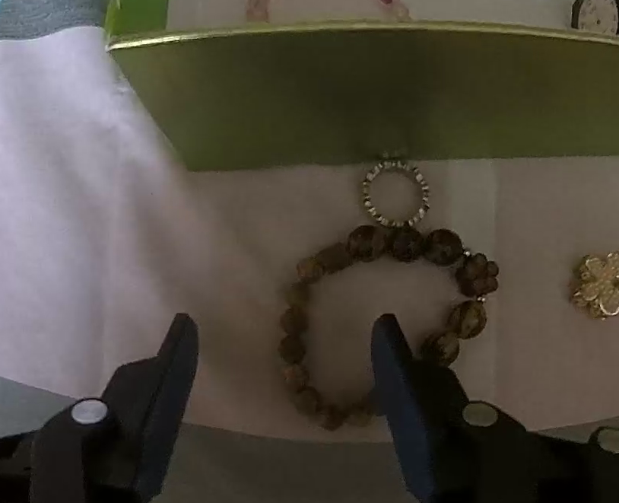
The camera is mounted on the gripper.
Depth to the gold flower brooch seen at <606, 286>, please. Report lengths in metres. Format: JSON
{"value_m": 0.135}
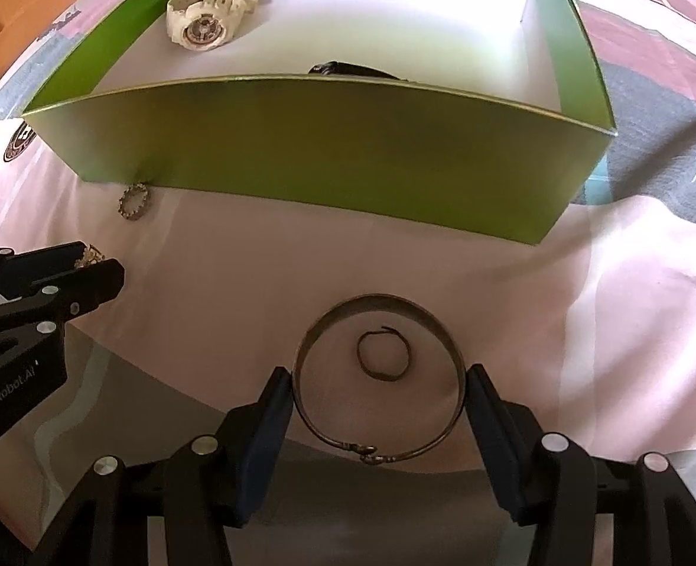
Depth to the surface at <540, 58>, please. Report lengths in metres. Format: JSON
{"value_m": 0.157}
